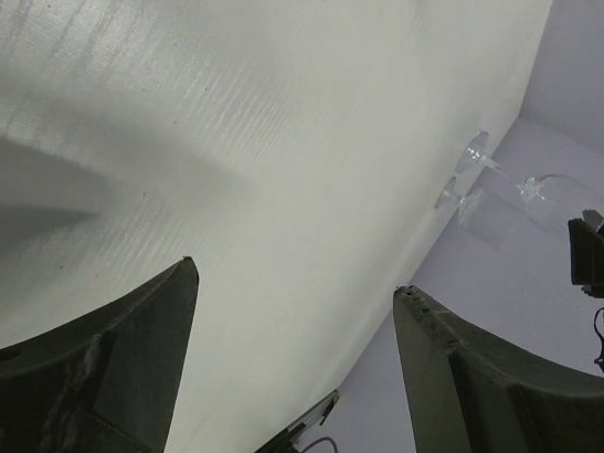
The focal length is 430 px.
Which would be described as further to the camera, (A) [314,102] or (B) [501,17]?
(B) [501,17]

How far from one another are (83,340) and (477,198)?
0.625 metres

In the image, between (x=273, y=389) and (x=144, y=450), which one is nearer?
(x=144, y=450)

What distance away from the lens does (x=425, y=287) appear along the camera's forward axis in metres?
0.948

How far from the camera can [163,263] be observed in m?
0.181

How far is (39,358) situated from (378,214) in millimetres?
365

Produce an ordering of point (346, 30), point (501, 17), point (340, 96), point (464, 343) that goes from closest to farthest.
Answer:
point (464, 343) → point (346, 30) → point (340, 96) → point (501, 17)

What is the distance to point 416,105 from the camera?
13.08 inches

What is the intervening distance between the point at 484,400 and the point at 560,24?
684 mm

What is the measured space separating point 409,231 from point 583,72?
0.375 metres

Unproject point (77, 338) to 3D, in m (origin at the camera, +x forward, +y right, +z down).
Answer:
(0.087, -0.045, 0.023)

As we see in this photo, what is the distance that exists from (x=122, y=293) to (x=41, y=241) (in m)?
0.047

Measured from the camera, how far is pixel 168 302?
0.121 m

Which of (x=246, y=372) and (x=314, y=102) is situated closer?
(x=314, y=102)

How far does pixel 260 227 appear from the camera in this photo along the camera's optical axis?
0.233 metres

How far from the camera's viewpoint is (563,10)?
0.556 m

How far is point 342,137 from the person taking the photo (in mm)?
255

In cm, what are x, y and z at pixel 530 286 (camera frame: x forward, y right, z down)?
(87.4, 47.5, 12.5)

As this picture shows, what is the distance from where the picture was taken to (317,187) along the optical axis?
0.868 ft

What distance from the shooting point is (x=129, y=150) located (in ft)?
0.445

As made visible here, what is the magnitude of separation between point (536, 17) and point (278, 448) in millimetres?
698

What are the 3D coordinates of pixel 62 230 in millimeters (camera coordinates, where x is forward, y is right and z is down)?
(131, -72, 1)

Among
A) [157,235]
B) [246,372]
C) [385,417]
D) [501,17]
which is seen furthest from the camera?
[385,417]
